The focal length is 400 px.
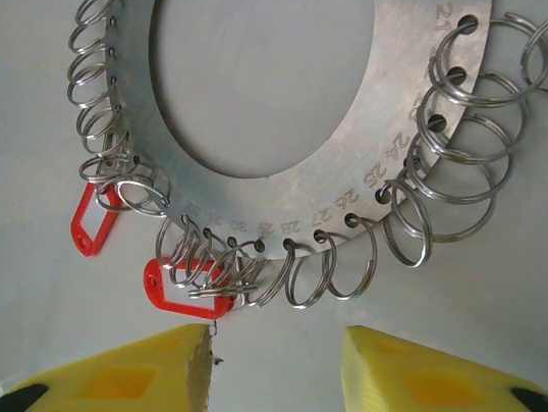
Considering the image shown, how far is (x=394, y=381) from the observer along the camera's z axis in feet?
0.221

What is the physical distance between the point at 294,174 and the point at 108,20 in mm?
101

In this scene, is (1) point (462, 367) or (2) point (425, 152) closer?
(1) point (462, 367)

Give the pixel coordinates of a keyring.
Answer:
(282, 200)

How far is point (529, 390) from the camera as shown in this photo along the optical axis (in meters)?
0.065

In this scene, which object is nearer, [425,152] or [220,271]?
[425,152]

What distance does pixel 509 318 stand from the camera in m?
0.098

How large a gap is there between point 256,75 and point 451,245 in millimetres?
78

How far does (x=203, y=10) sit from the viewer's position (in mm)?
137

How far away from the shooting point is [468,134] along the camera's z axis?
0.098 m

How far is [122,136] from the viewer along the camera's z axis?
0.162 m

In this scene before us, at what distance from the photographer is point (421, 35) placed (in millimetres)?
100

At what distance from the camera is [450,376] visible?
0.071 m

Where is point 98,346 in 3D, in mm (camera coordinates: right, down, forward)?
(-91, 73, 207)

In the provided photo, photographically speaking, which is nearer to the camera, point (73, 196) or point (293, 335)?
point (293, 335)

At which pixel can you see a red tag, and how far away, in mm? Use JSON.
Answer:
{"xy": [172, 301], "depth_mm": 165}

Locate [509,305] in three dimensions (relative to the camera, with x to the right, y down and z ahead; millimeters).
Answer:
(58, 24, 98)

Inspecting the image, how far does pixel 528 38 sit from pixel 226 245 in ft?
0.349

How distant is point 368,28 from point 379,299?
0.076 m
